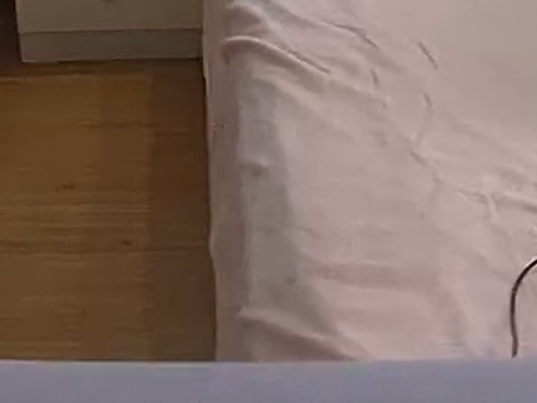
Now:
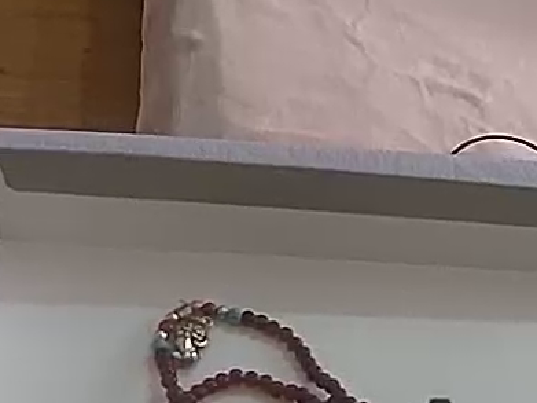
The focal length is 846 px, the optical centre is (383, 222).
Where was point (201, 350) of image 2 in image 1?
out of view
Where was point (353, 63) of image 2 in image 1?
[419, 182]
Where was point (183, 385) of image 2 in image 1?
out of view
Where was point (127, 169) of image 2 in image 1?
out of view
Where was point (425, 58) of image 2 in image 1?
[489, 170]
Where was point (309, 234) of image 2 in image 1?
out of view
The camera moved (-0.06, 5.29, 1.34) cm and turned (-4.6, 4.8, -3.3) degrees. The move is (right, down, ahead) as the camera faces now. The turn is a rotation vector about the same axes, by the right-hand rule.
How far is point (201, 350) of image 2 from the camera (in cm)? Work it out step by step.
In image 1: out of view, so can't triangulate
Depth ≈ 21.9 cm
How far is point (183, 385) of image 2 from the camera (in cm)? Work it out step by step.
In image 1: out of view, so can't triangulate
Depth ≈ 21.1 cm
